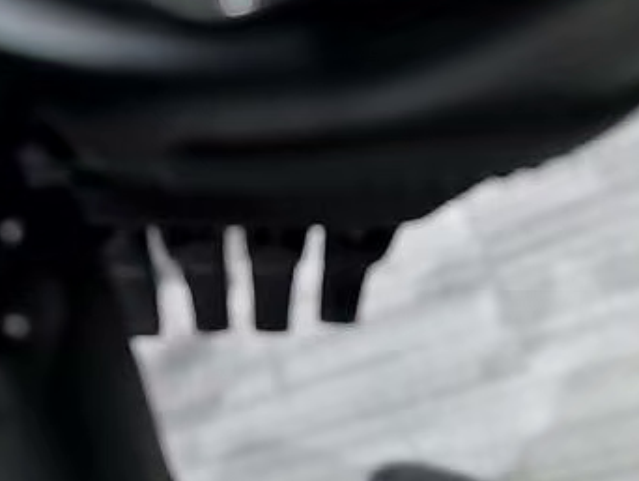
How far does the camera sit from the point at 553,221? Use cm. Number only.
60.1
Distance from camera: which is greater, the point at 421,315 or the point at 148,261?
point at 421,315
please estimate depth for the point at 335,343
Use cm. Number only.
65.7
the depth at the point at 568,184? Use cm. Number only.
60.5
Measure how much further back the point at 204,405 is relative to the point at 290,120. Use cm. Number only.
65.1
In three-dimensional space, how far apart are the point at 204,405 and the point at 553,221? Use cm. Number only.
45.9
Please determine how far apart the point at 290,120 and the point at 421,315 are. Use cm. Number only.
58.9
